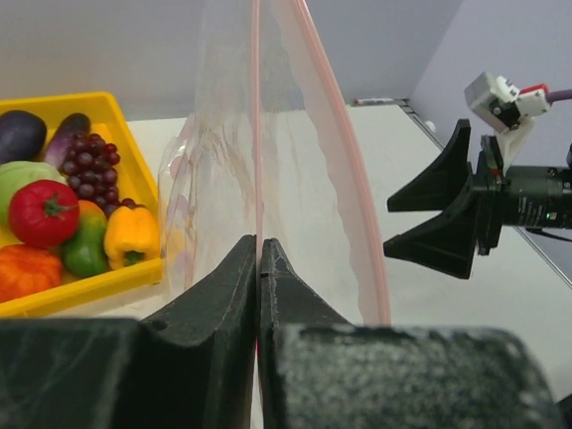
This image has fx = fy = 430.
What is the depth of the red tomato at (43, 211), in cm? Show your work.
True span ~ 7.8 cm
Endpoints: (43, 180), (43, 246)
Span in the image = 246 - 180 = 66 px
Distance = focal length * true span / span in the image = 430 * 7.8 / 66 = 50.8 cm
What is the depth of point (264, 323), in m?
0.079
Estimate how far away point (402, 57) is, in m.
1.039
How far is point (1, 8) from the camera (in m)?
0.613
